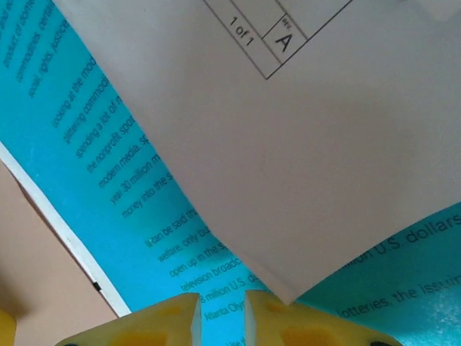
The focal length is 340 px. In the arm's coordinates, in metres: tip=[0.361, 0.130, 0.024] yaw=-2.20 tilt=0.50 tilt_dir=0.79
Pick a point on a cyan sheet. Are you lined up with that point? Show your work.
Cyan sheet: at (112, 146)
Where the gripper would land: (237, 289)
Offset right in the image ≈ -0.040 m
Offset up in the image ≈ 0.040 m
Image right, in the arm's axes = (cos(yaw), sin(yaw)) = (cos(-2.20), sin(-2.20)) = (-0.589, -0.808)
Image up, in the arm's axes = (-sin(yaw), cos(yaw)) = (0.808, -0.589)
Move = offset right × image right + offset up × image up = -0.040 × (-0.589, -0.808) + 0.040 × (0.808, -0.589) = (0.056, 0.009) m
Goal = tip + move = (0.361, 0.130) + (0.056, 0.009) = (0.417, 0.139) m
Distance to move = √(0.056² + 0.009²) = 0.057 m
Lined up (within 0.02 m)? 0.057 ≥ 0.02, so no
